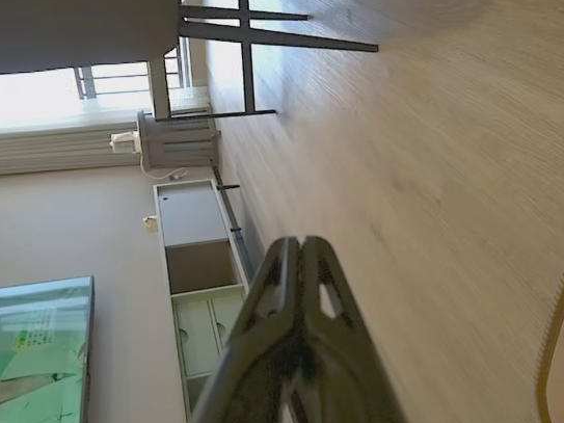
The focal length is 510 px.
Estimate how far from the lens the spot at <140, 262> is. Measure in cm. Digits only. 325.5
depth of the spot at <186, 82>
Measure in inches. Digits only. 161.2
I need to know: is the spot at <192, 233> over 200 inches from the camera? No
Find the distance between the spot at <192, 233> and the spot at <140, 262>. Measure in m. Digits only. 0.731
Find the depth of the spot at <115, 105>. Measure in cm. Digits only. 402.3
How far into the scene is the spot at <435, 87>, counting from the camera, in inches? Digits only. 34.1
